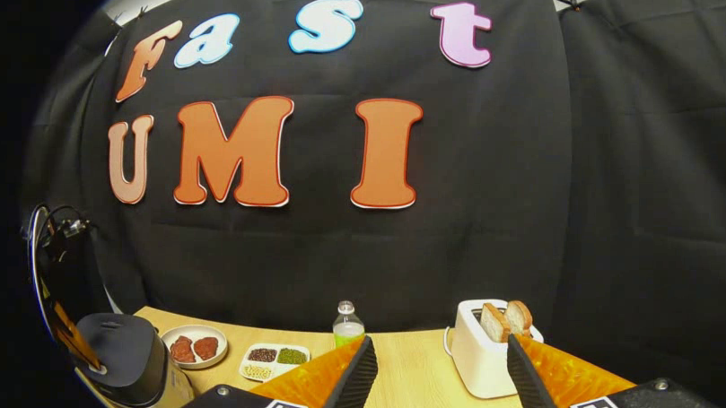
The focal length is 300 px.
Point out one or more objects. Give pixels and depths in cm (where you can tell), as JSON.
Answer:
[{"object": "cooker", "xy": [124, 362]}, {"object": "green bottle", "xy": [348, 324], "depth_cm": 47.0}, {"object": "white toaster", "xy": [483, 349], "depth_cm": 36.3}]

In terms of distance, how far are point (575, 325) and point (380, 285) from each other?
0.59 meters

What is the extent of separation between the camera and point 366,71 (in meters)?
0.65

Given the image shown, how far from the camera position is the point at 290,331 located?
68.4 cm

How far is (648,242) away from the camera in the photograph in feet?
1.38

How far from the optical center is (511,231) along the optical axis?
691 mm

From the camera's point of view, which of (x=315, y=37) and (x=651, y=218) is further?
(x=315, y=37)

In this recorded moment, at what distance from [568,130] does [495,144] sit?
0.886 ft

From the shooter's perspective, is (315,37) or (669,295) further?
(315,37)

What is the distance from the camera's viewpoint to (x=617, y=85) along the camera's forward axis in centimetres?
50.0

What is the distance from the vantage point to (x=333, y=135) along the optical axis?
670 mm

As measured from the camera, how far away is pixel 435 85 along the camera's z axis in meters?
0.66

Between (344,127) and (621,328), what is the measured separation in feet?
3.03

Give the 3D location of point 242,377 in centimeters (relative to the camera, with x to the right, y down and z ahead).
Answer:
(-28.8, 39.5, 46.6)

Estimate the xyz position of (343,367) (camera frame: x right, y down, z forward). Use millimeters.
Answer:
(-15, 85, 115)

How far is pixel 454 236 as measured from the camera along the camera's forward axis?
0.69m

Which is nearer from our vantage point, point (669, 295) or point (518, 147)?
point (669, 295)

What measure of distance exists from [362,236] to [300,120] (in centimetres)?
35.3
